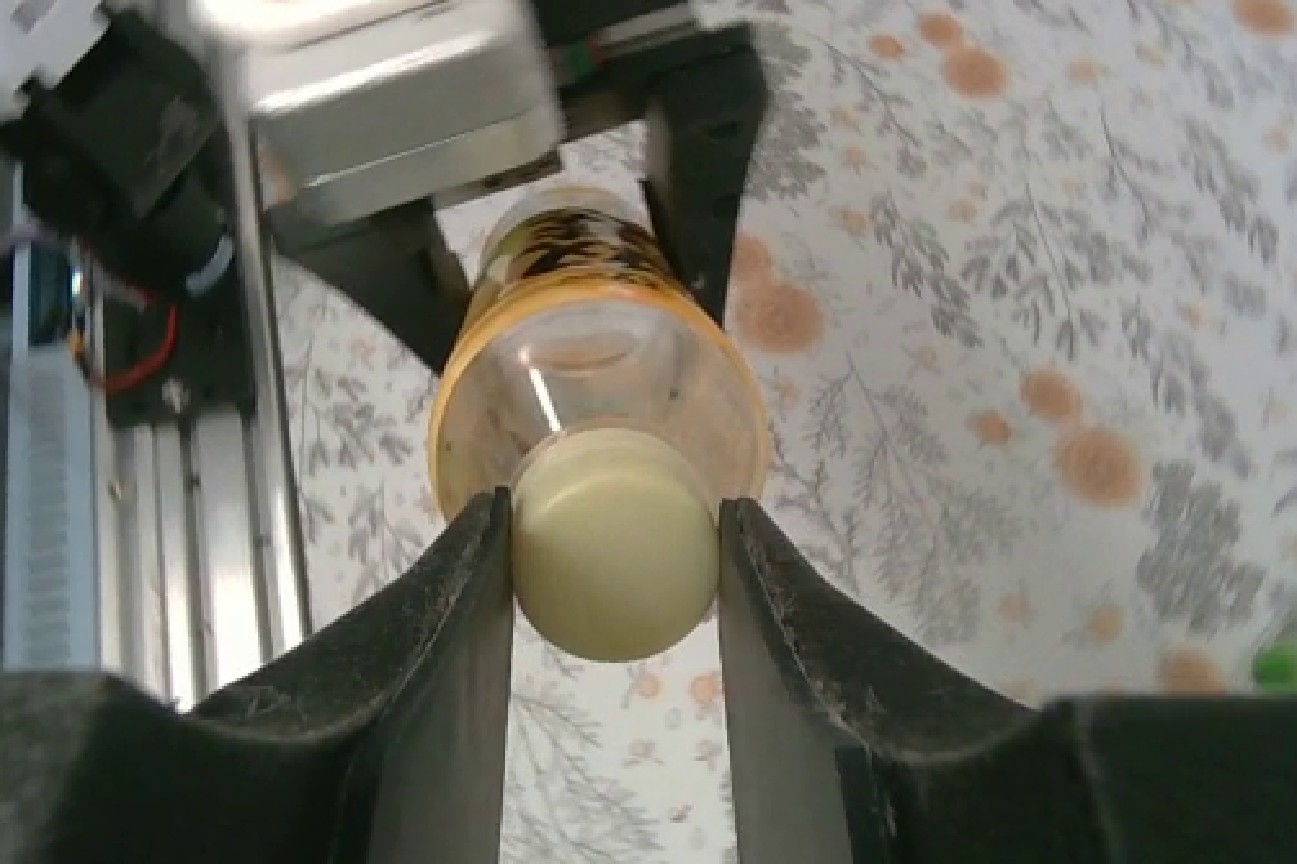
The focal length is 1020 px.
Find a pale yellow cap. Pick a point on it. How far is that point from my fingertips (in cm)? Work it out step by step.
Where the fingertips would meet: pixel (622, 516), depth ≈ 14.9 cm
Pale yellow cap: pixel (614, 517), depth ≈ 14.1 cm
Forward = object depth - fingertip depth = 14.1 - 14.9 = -0.8 cm
Right of the fingertips ≈ -0.1 cm
Down from the fingertips ≈ -0.1 cm
Straight-line distance = sqrt(forward^2 + right^2 + down^2) = sqrt((-0.8)^2 + (-0.1)^2 + (-0.1)^2) = 0.8 cm
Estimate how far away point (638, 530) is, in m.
0.141
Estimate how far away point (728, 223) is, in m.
0.238
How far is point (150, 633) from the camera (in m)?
0.449
